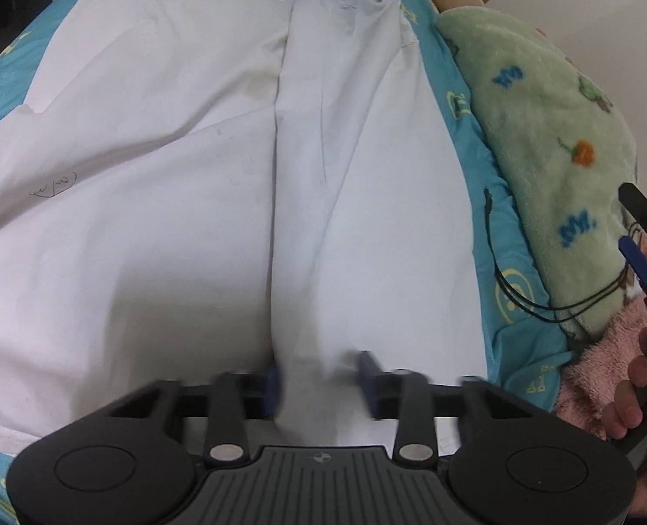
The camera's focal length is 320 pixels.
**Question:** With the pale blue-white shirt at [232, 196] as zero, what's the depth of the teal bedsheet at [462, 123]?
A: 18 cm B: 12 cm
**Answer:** A

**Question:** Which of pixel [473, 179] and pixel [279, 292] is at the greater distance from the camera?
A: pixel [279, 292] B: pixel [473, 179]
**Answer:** B

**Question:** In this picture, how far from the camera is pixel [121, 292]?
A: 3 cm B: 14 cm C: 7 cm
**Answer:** B

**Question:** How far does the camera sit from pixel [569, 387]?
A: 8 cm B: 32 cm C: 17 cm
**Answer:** B

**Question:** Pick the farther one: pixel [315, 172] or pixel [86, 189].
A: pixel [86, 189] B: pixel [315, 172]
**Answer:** B

